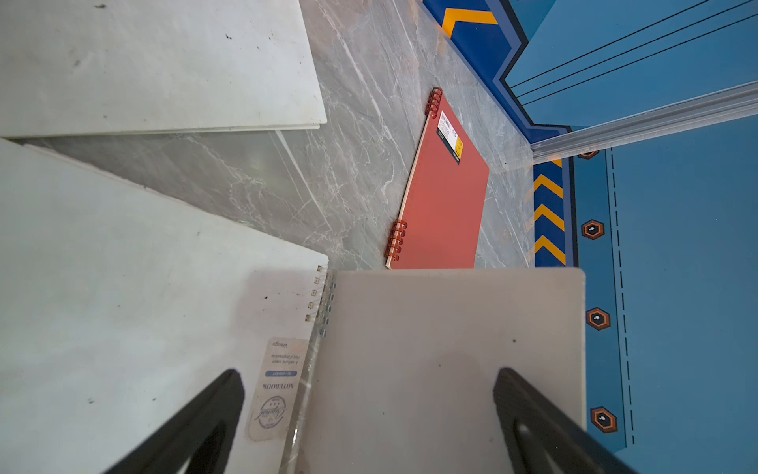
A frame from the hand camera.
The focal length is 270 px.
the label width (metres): 0.032
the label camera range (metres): 0.197
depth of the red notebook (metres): 0.375
